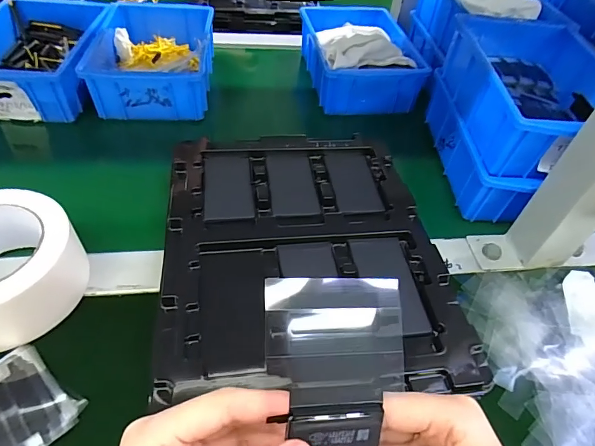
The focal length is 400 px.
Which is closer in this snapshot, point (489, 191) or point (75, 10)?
point (489, 191)

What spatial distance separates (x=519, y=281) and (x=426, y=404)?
0.22 meters

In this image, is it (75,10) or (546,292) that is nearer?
(546,292)

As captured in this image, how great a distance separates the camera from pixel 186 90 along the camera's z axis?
47.1 cm

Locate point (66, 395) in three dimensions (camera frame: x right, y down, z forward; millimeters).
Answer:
(-155, 116, 270)

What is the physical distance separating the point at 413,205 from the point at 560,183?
0.12 meters

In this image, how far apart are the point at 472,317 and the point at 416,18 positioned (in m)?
0.49

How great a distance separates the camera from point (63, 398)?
0.27m

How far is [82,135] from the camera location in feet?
1.64

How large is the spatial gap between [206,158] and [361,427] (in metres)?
0.30

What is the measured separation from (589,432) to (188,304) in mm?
296

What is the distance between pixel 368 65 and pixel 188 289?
377mm

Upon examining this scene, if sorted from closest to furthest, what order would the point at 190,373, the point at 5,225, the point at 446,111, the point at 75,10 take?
the point at 190,373 → the point at 5,225 → the point at 446,111 → the point at 75,10

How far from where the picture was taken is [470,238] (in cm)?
39.2

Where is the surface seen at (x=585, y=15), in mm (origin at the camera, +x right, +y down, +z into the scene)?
(374, -269, 519)

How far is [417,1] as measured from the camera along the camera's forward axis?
61.2 cm

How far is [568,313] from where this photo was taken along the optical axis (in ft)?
1.11

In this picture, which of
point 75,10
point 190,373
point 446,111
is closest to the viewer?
point 190,373

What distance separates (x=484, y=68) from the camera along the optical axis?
37.9 cm

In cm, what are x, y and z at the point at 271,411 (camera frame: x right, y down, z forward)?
(-1.1, 8.5, 18.0)

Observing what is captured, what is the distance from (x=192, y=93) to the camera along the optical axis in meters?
0.47

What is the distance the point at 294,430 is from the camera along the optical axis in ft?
0.59

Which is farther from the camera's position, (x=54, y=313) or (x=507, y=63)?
(x=507, y=63)
